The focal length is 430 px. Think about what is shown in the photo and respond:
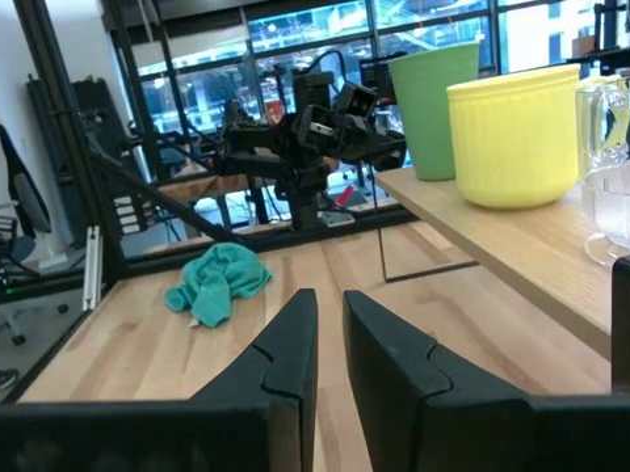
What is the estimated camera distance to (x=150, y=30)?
430.2 cm

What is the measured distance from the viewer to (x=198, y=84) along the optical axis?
4.318 metres

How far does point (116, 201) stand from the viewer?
2.597 feet

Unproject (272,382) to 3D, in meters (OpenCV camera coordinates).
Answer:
(-0.006, 0.021, 0.061)

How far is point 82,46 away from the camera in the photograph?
11.732ft

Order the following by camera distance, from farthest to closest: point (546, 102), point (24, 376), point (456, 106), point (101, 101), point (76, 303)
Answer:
point (101, 101)
point (76, 303)
point (24, 376)
point (456, 106)
point (546, 102)

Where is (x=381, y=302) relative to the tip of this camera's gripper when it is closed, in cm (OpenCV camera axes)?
(7.4, 6.2, 41.3)

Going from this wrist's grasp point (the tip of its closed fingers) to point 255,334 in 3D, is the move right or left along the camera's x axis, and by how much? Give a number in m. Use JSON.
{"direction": "left", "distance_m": 0.077}

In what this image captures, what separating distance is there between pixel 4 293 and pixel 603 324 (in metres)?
0.906

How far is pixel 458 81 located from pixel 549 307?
0.263 meters

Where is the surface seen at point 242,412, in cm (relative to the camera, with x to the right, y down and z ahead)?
(-0.6, 1.4, 3.4)

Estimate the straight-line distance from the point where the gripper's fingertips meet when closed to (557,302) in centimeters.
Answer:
13.3

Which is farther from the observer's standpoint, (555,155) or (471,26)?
(471,26)

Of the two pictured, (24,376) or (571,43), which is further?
(571,43)

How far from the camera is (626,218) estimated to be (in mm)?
205

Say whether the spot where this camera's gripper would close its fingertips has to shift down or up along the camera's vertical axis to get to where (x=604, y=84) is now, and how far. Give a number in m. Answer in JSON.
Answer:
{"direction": "up", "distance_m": 0.096}

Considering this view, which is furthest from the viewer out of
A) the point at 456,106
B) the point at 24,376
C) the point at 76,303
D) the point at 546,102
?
the point at 76,303

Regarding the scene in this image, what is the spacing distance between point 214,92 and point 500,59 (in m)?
3.033

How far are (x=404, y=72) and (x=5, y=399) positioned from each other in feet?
1.793

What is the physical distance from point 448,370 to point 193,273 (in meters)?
0.581

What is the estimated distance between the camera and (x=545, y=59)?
4150 millimetres

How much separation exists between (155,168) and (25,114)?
2028 mm

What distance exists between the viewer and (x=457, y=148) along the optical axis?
1.065 feet

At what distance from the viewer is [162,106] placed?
4.392 meters

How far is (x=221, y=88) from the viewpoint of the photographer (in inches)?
171.25

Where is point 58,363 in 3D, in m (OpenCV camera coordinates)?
(-0.319, 0.159, 0.513)
